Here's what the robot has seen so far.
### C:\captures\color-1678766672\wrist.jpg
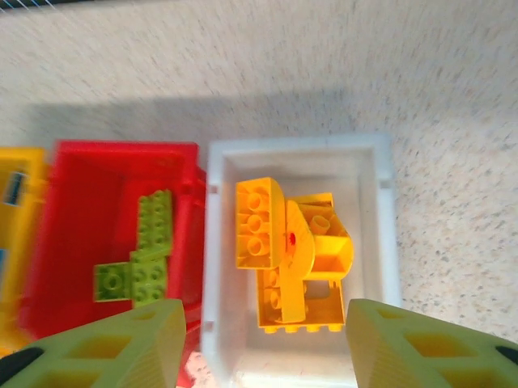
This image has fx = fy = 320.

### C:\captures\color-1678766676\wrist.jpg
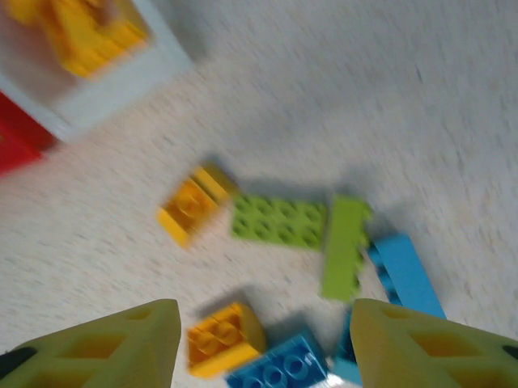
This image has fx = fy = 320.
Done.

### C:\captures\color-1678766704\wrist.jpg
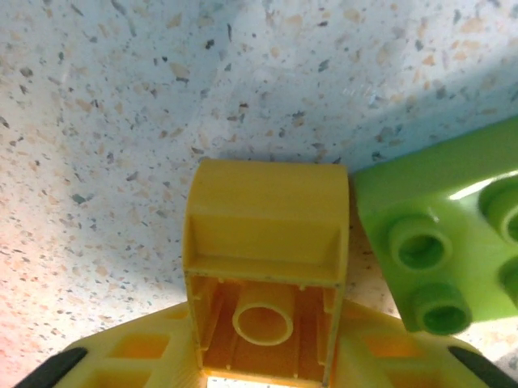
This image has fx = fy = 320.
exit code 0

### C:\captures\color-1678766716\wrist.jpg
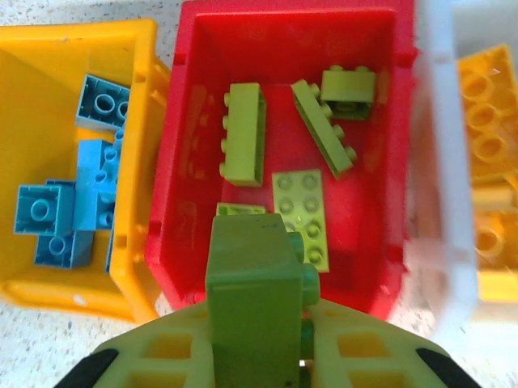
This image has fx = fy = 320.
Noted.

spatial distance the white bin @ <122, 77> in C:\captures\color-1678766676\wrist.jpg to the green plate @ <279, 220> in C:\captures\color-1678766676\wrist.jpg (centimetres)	15.0
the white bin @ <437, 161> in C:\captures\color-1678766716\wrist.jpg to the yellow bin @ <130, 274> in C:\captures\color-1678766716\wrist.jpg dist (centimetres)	15.7
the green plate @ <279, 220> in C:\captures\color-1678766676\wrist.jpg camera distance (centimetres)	21.3
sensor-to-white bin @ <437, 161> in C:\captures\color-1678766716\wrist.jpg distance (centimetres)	14.0
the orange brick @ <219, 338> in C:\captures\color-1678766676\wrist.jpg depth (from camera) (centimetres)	21.2
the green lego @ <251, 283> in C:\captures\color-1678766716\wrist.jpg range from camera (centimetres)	6.1
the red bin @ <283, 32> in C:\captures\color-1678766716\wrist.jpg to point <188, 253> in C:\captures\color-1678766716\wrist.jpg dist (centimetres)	13.4
